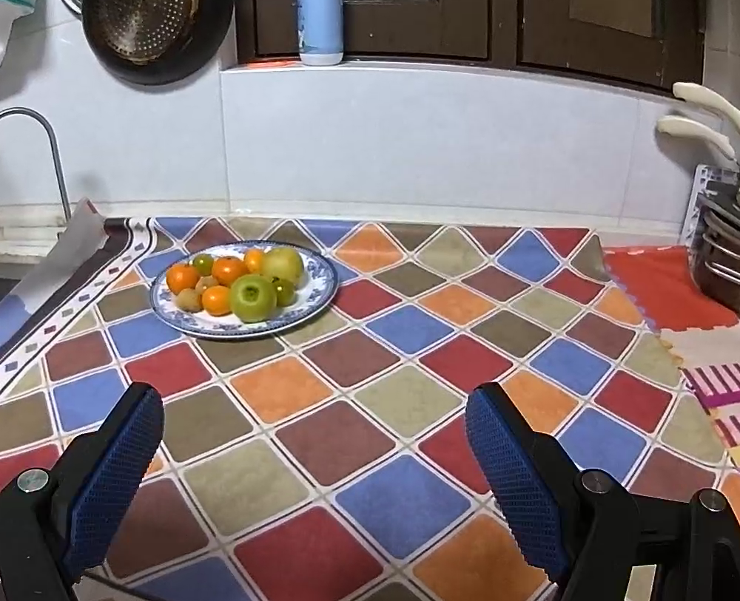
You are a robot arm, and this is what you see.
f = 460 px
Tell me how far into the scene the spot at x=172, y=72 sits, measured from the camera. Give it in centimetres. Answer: Looks like 50.1 centimetres.
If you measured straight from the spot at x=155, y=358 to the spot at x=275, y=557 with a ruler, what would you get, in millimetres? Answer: Around 241 millimetres.
